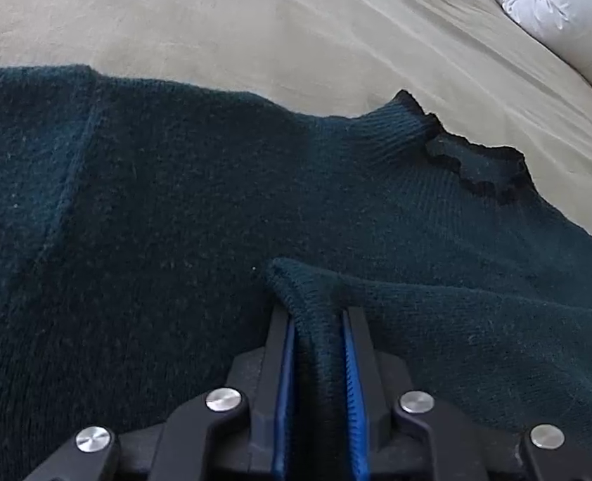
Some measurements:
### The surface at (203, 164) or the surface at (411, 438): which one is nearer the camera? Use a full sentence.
Of the surface at (203, 164) and the surface at (411, 438), the lower depth value goes to the surface at (411, 438).

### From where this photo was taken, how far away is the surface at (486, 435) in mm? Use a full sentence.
By my estimate, the surface at (486, 435) is 72 millimeters from the camera.

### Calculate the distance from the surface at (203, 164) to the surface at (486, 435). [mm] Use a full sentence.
Between the surface at (203, 164) and the surface at (486, 435), the distance is 104 millimeters.

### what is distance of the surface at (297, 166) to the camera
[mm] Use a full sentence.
From the viewpoint of this photo, the surface at (297, 166) is 150 millimeters away.

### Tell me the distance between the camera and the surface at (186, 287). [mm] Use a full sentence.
Seen from the camera, the surface at (186, 287) lies at a depth of 107 millimeters.

